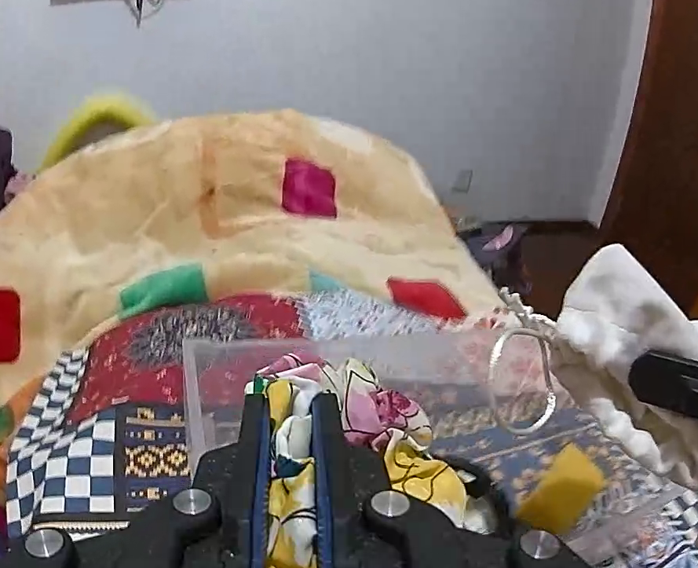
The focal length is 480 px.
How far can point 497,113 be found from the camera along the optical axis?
174.0cm

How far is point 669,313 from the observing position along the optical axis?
142 mm

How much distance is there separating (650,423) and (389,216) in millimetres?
620

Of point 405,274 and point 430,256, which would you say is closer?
point 405,274

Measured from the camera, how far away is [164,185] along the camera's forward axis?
61.1 centimetres

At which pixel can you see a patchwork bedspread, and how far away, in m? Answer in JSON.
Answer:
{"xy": [106, 456], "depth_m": 0.246}

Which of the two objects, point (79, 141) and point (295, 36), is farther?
point (295, 36)

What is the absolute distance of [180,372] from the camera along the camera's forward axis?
0.329 m

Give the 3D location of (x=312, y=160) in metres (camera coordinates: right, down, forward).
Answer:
(-0.052, -0.185, 0.707)

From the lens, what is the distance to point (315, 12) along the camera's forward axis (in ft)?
4.293

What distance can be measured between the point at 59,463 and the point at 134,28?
130.9 centimetres

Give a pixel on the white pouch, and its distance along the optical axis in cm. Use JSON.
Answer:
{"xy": [620, 323], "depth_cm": 15.0}

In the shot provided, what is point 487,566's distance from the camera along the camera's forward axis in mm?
68

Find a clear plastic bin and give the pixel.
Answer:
[216, 393]

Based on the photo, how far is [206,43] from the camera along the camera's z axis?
124.8 cm

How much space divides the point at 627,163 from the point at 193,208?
2.109 meters

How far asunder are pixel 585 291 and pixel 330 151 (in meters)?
0.619

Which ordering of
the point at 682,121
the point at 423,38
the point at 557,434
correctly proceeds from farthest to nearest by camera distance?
the point at 682,121 → the point at 423,38 → the point at 557,434

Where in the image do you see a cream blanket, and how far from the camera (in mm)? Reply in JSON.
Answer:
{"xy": [232, 205], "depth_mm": 634}

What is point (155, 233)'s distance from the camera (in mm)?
594

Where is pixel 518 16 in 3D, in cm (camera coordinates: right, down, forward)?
(66.1, -99.2, 153.2)
